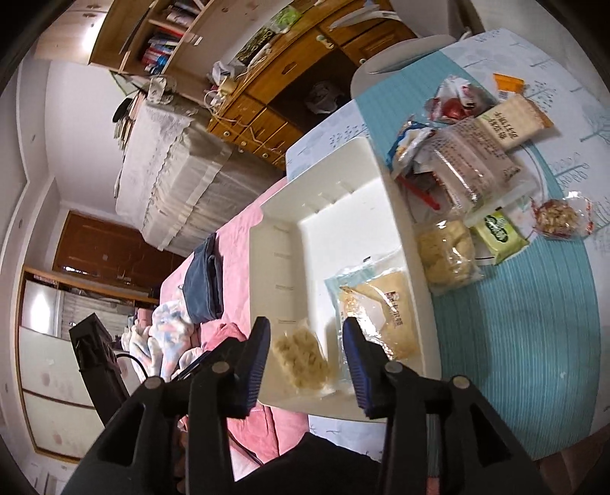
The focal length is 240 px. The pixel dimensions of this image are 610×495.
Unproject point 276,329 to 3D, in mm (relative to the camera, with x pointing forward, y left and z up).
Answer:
(363, 47, -107)

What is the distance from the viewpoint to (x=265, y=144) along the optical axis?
4.134 ft

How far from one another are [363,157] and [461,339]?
0.26 m

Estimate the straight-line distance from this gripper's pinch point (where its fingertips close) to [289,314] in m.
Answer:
0.27

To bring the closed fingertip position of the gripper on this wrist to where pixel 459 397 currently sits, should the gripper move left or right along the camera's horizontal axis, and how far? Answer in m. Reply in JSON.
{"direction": "right", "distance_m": 0.053}

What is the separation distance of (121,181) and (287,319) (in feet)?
6.90

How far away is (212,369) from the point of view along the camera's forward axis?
0.08 meters

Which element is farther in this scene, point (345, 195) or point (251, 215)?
point (251, 215)

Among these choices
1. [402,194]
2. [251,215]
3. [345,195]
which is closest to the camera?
[402,194]

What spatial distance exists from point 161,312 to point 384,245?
130.3 centimetres

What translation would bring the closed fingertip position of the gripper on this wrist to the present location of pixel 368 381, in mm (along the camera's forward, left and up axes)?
(-53, -22, -7)

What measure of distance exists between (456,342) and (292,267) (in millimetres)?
297

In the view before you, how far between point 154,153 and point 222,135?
0.55 m

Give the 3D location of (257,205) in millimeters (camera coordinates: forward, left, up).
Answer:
(824, 179, 209)

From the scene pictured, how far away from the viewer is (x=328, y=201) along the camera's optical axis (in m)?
0.38

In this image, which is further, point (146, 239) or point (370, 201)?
point (146, 239)

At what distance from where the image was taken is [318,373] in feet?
0.97

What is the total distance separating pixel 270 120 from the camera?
1.11 m

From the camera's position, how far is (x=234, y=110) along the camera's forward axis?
100.4cm

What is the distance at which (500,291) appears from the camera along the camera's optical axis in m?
0.19

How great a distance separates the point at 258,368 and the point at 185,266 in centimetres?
141.7

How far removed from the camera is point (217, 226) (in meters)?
1.83

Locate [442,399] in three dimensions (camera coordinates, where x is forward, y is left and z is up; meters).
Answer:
(0.063, -0.049, -0.050)

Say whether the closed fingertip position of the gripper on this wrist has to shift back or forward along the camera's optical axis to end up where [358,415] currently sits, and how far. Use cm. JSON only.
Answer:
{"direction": "forward", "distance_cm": 6.7}

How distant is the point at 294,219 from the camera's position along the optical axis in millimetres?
429

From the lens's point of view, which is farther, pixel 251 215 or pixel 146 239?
pixel 146 239

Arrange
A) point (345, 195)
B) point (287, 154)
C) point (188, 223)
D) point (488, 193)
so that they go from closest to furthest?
point (488, 193)
point (345, 195)
point (287, 154)
point (188, 223)
